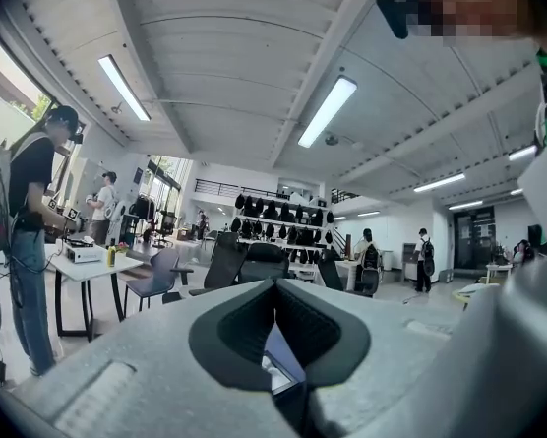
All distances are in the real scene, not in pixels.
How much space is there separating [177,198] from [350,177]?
5.84 m

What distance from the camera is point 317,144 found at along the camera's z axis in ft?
8.28

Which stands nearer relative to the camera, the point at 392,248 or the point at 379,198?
the point at 379,198

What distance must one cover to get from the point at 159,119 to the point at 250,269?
3.15m

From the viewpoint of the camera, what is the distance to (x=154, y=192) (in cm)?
436.0

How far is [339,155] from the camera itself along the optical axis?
2735 millimetres

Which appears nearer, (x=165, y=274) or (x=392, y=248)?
(x=165, y=274)

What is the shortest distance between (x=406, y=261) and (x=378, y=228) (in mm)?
1605

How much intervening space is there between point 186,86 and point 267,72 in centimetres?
115.8

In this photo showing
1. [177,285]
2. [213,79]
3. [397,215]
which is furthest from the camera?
[397,215]

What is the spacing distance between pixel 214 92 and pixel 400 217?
6232 millimetres

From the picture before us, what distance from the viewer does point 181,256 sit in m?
3.82

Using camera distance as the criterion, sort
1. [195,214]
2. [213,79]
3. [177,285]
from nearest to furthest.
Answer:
[213,79], [177,285], [195,214]

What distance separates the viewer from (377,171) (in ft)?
9.97

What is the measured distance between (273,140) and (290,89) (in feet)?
3.87

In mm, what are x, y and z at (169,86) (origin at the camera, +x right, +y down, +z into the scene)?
(-1498, -1844, 1389)

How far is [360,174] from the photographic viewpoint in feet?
9.92

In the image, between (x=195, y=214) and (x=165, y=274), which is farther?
(x=195, y=214)

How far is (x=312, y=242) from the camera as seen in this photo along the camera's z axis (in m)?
3.06

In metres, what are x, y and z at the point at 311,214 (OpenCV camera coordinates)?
(0.840, -0.104, 3.237)

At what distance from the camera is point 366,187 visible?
3867 mm

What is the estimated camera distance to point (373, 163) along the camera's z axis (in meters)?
2.62

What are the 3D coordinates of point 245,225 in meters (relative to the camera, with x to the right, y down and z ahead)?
(-0.500, 0.126, 2.635)
